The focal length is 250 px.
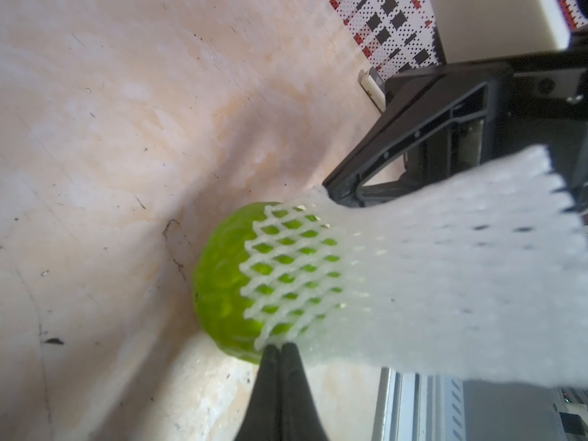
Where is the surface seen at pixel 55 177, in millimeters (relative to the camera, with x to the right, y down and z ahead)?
(-112, -19, 109)

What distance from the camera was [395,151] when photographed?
0.122m

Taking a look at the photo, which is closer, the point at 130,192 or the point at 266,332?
the point at 266,332

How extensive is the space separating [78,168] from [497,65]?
19.8 cm

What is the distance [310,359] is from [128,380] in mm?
81

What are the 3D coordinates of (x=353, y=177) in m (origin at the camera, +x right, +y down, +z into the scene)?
(0.029, -0.020, 0.124)

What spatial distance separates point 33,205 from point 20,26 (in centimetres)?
9.4

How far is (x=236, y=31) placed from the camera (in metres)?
0.237

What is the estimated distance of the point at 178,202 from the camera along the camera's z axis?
14.5 cm

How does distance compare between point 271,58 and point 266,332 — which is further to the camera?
point 271,58

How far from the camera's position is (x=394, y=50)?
1.703 ft

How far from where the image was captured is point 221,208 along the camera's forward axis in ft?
0.535

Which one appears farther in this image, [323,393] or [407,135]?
[323,393]

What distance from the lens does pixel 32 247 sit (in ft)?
0.318

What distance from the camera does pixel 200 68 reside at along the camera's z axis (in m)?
0.191

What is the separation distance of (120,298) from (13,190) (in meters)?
0.062

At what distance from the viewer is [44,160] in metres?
0.108

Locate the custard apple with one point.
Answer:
[220,282]
